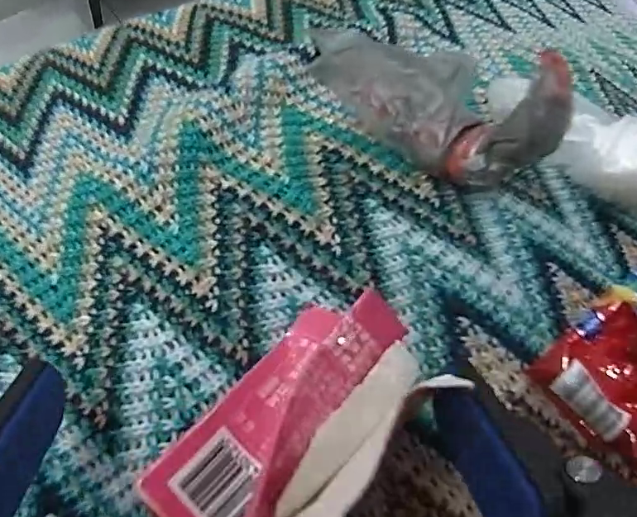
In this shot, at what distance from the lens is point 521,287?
0.157 m

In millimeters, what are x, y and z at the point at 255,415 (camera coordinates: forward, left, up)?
(101, 12, -32)

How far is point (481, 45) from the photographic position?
243mm

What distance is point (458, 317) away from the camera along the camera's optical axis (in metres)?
0.150

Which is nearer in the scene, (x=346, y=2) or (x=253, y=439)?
(x=253, y=439)

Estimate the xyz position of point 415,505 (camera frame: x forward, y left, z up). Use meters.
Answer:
(0.117, -0.026, -0.063)

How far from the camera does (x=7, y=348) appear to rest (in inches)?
5.14

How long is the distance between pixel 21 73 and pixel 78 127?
2.58 inches

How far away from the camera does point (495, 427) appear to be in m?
0.090

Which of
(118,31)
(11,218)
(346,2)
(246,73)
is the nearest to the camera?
(11,218)

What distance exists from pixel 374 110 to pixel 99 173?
105 millimetres

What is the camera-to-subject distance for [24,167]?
17.3cm

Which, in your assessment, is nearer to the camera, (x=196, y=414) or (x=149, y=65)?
(x=196, y=414)

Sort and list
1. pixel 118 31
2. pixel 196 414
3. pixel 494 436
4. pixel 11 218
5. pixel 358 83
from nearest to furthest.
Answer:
1. pixel 494 436
2. pixel 196 414
3. pixel 11 218
4. pixel 358 83
5. pixel 118 31

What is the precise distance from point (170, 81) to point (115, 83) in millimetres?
26

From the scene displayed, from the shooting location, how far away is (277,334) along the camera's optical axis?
0.466ft

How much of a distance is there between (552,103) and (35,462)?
162mm

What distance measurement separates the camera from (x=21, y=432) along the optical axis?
8.2 cm

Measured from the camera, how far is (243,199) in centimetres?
17.0

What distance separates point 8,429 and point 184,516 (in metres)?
0.038

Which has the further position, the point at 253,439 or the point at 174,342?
the point at 174,342

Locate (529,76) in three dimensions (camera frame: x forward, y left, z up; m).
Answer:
(0.228, -0.108, 0.088)

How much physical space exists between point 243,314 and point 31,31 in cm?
138.0
